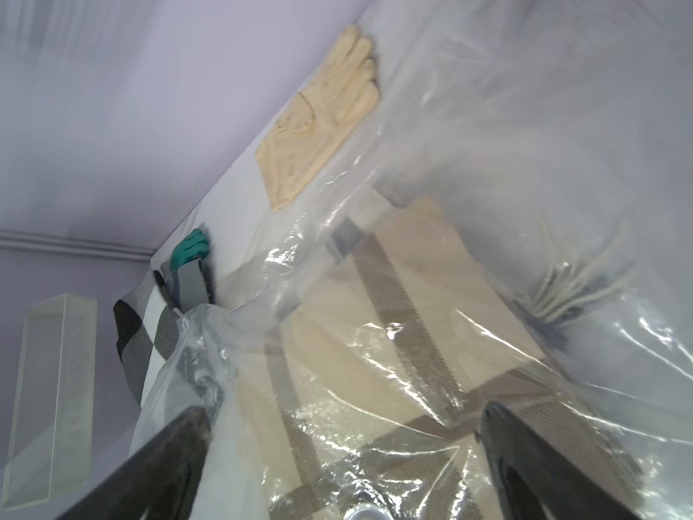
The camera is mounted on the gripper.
What distance is pixel <598, 261> from the camera at (inches)? Round it. Don't use digits.
nine inches
If I'm looking through this camera, how far away is pixel <203, 229> (inches)? Round it. Don't use digits.
twenty-five inches
I want to know how far pixel <471, 47> is from the camera. Report lengths in inches. Round it. Don't use digits.
twelve inches
Say the depth of pixel <65, 387>. Report lengths in inches. Round it. Don't use digits.
twenty-one inches
From the camera, how far is pixel <530, 125> (inches)? Round it. Don't use digits.
ten inches
